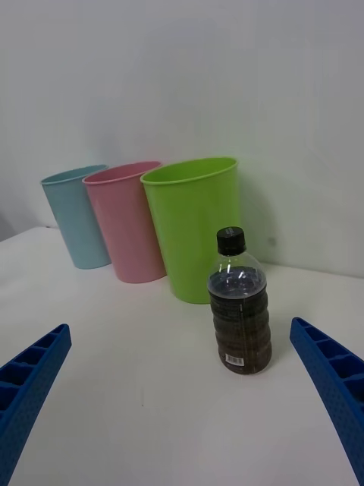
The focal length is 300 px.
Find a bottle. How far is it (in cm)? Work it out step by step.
Position in the image: (239, 304)
Opposite edges: (210, 305), (267, 296)
Apparent size = √((267 − 210)² + (305 − 296)²) = 58 px
Actual size ≈ 6.5 cm
Distance = focal length × actual size ÷ apparent size = 300 × 6.5 ÷ 58 = 33.6 cm
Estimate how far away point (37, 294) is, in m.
0.660
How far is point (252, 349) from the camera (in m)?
0.351
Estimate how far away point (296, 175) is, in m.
0.494
